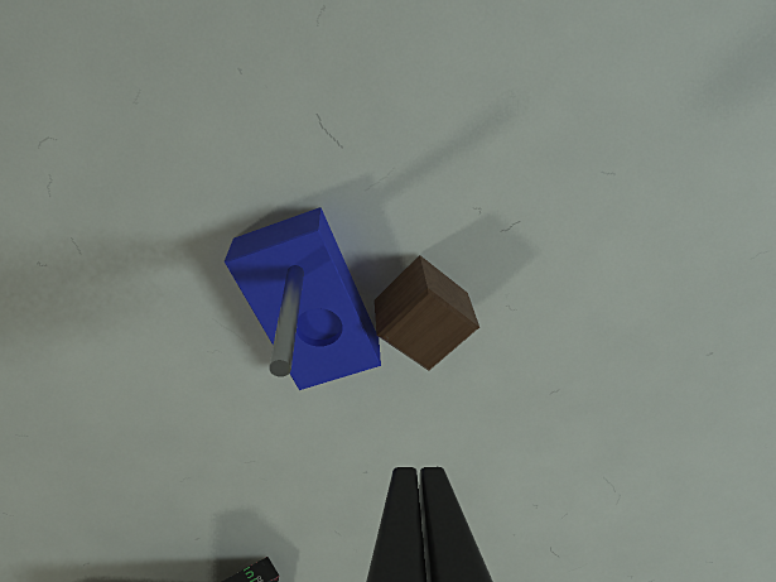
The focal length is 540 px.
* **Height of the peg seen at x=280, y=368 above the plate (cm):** 5.3
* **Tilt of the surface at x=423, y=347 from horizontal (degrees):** 0
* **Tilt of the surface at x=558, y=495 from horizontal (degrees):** 0
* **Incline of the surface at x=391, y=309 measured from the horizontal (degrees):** 90
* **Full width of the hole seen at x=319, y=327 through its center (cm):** 1.8
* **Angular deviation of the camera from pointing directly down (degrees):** 32
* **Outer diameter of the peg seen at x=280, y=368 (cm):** 0.6
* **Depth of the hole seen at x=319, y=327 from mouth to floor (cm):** 0.4
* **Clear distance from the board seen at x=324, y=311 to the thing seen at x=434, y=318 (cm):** 0.5
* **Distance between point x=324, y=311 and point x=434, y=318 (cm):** 4.2
